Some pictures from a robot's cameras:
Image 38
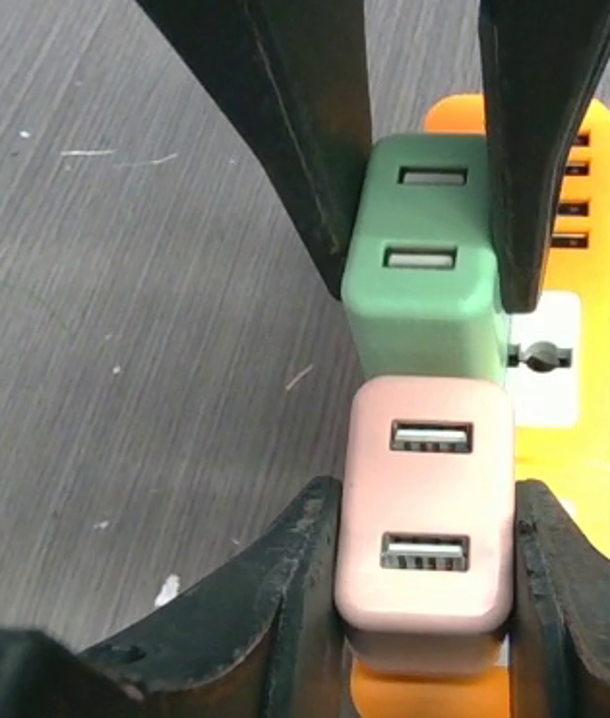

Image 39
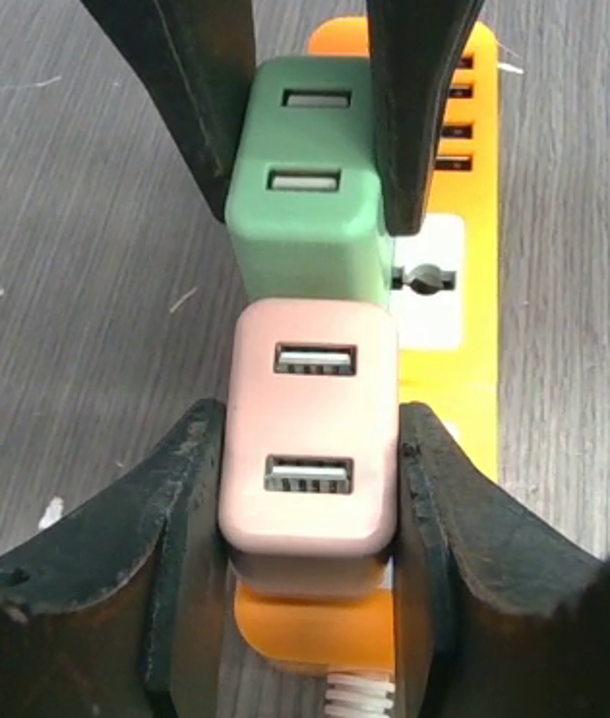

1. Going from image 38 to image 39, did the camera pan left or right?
right
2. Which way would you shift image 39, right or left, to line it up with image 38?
right
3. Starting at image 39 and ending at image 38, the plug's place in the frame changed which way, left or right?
right
